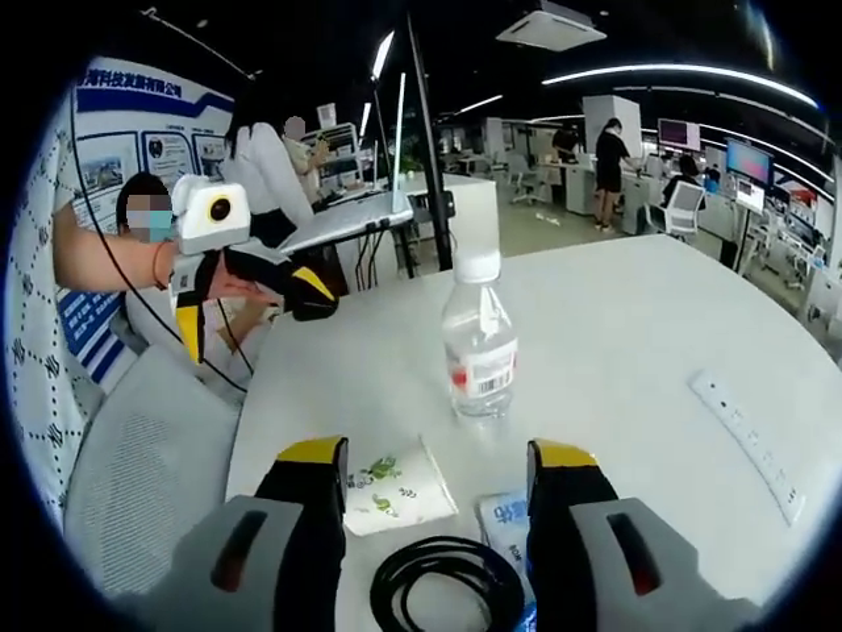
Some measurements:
**Question:** Is the bottle's width under 0.1 meters?
**Answer:** yes

**Question:** Measure the bottle located at (x=480, y=341) to the cup located at (x=396, y=493), straight line. Reply in plain English.
**Answer:** It comes to 0.121 meters.

**Question:** Where along the depth axis is the bottle, counting from the camera? Reply in plain English.
**Answer:** Looks like 0.192 meters.

